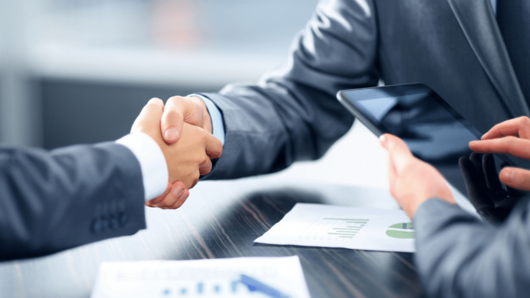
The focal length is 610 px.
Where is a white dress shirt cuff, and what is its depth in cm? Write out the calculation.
Position in the image: (148, 163)
Edge pixels: (135, 132), (161, 193)
Size in pixels = √((161 − 135)² + (193 − 132)²) = 66 px
Actual size ≈ 7.6 cm
Depth = focal length × actual size / size in pixels = 610 × 7.6 / 66 = 70.2 cm
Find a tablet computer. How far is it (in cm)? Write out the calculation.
Position in the image: (418, 126)
Edge pixels: (340, 91), (513, 164)
Size in pixels = √((513 − 340)² + (164 − 91)²) = 188 px
Actual size ≈ 22.1 cm
Depth = focal length × actual size / size in pixels = 610 × 22.1 / 188 = 71.7 cm
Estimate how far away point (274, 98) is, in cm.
102.9
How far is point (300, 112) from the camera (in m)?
1.042
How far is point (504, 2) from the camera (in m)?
0.912
